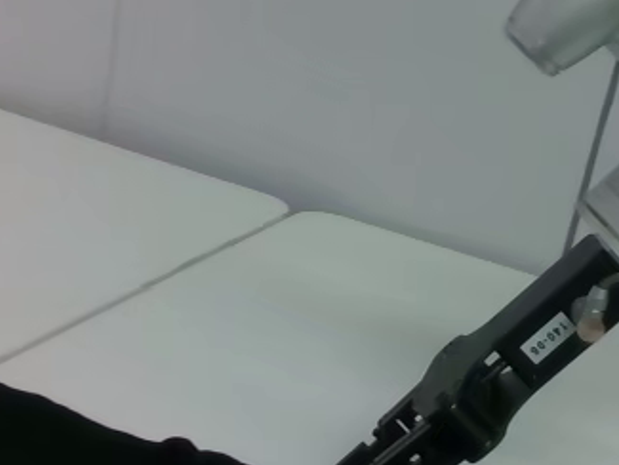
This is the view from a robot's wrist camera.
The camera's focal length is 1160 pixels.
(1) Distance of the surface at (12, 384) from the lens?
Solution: 542 millimetres.
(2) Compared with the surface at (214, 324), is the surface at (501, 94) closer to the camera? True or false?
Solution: False.
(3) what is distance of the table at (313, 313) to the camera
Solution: 691 millimetres.
